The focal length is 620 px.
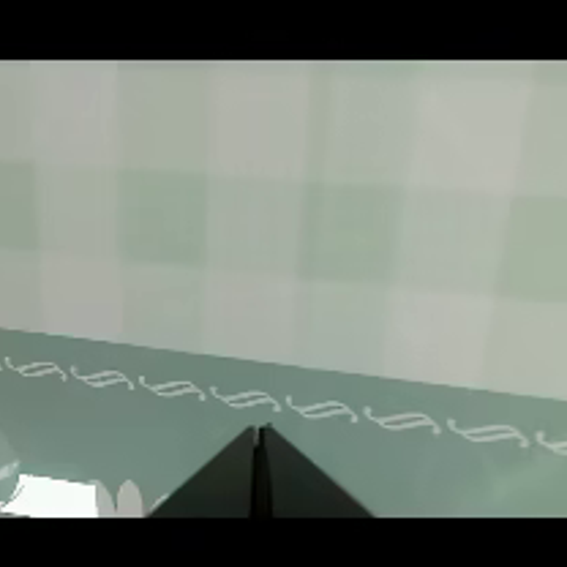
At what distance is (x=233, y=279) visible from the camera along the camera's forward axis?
27.6 centimetres

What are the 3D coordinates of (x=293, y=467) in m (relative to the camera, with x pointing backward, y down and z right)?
(-0.157, 0.047, 0.002)

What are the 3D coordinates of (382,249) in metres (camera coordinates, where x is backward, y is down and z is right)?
(-0.259, -0.014, 0.041)

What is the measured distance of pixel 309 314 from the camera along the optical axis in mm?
273

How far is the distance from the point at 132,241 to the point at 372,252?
0.106m

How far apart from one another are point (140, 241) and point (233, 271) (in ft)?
0.146

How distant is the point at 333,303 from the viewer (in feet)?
0.885

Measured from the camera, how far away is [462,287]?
0.257 meters

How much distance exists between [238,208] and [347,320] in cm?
6.7

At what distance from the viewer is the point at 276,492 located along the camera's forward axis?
14.7cm

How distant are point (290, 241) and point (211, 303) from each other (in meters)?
0.047

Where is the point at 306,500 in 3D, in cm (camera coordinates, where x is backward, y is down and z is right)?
(-13.6, 4.8, 0.5)

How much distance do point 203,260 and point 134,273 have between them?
3.4cm

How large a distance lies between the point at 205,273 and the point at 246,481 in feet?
0.459

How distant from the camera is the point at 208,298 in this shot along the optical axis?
281 mm

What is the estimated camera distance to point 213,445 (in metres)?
0.302

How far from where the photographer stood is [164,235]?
276mm

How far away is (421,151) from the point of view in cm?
24.7
